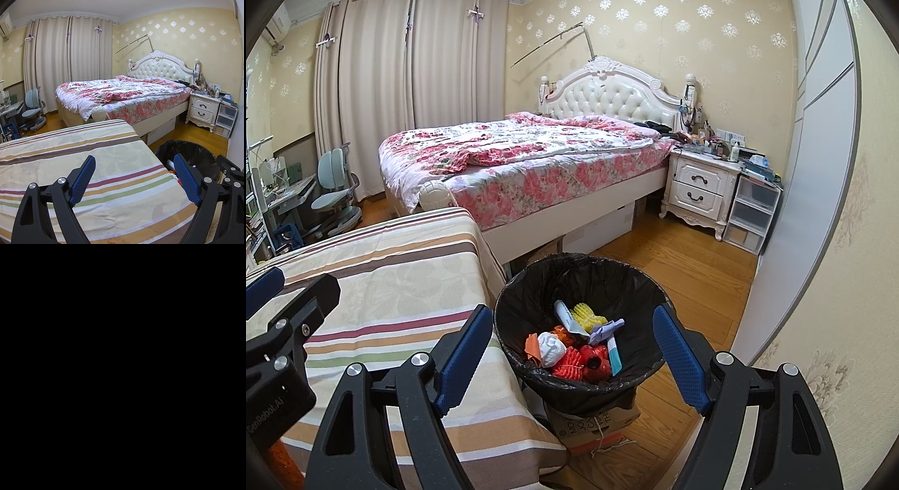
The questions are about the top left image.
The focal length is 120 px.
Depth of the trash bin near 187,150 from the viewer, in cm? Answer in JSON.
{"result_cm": 44.8}
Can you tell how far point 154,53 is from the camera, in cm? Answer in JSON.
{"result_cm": 220.9}
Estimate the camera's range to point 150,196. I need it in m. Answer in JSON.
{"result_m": 0.186}
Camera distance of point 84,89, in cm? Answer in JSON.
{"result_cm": 135.3}
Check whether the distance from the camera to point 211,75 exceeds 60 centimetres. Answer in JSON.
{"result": true}
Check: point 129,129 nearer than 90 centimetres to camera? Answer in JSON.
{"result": true}
